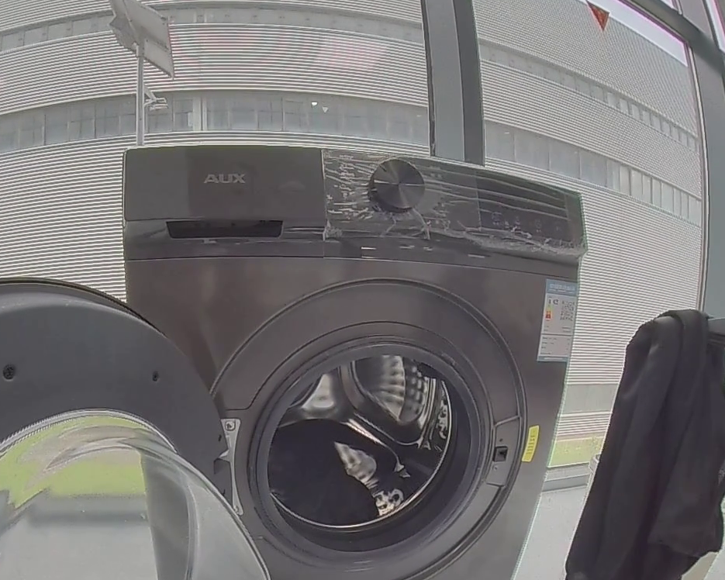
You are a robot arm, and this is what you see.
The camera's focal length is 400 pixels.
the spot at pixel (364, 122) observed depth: 117.4 centimetres
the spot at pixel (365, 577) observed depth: 48.8 centimetres
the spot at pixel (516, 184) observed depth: 53.3 centimetres
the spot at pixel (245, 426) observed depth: 43.0 centimetres
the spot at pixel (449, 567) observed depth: 53.1 centimetres
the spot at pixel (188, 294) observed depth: 39.9 centimetres
